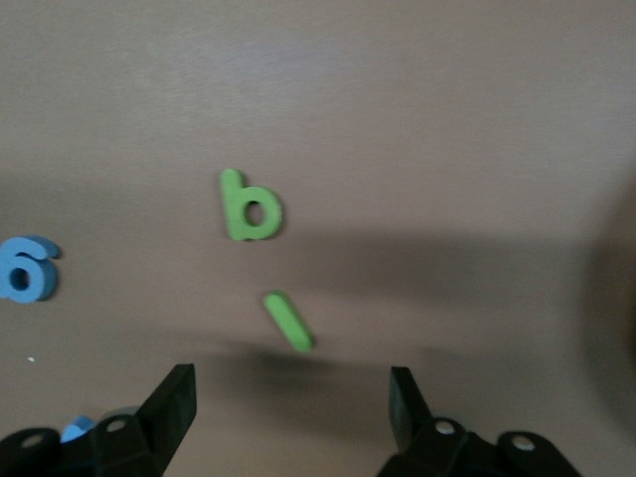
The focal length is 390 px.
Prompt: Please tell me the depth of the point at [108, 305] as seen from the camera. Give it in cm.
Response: It's 19.2 centimeters away.

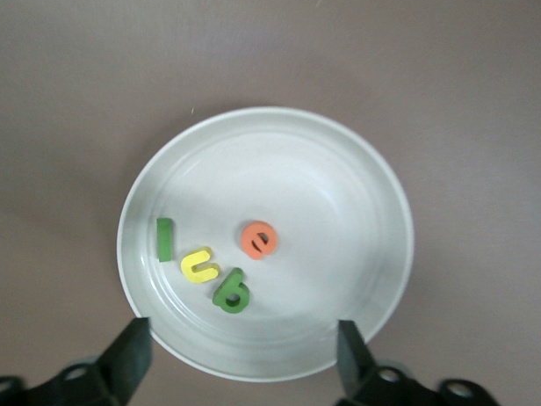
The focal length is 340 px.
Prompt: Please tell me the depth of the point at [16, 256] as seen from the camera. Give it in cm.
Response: It's 24.6 centimeters away.

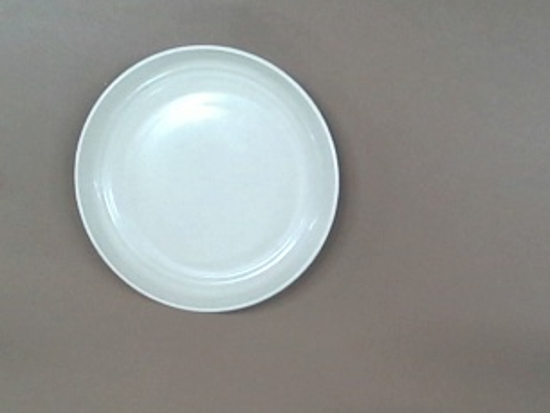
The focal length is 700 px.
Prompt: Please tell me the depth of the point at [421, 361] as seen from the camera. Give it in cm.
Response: It's 56.0 centimeters away.

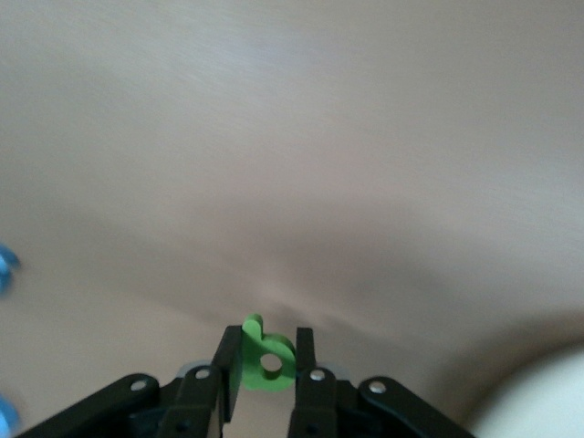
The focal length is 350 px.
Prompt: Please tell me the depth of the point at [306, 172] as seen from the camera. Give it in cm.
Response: It's 18.6 centimeters away.

